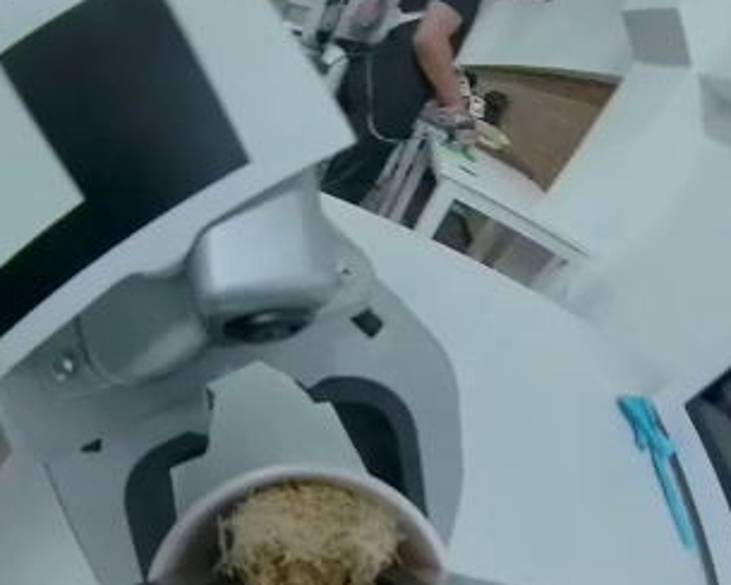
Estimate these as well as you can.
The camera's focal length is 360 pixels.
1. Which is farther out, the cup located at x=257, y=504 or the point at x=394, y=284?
point at x=394, y=284
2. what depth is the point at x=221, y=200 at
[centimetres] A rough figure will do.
7
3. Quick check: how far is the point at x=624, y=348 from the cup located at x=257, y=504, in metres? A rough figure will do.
0.71
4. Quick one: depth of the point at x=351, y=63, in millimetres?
1185
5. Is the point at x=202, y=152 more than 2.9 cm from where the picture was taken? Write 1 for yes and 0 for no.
1
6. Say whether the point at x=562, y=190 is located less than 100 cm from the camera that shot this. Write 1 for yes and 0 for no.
0
